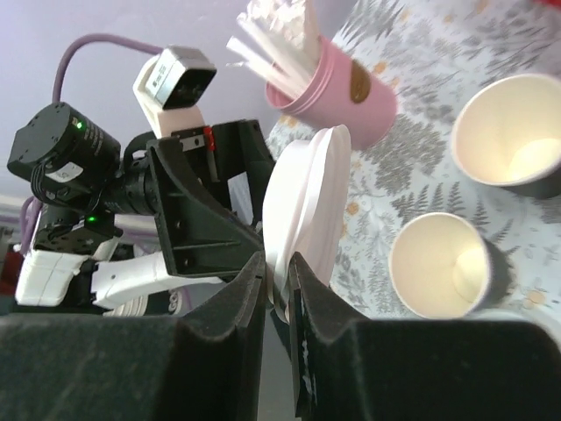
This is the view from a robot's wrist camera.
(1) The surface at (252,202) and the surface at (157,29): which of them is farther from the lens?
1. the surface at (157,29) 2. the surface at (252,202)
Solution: 1
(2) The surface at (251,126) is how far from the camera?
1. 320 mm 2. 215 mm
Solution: 1
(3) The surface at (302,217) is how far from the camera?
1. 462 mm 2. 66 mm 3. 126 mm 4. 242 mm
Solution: 3
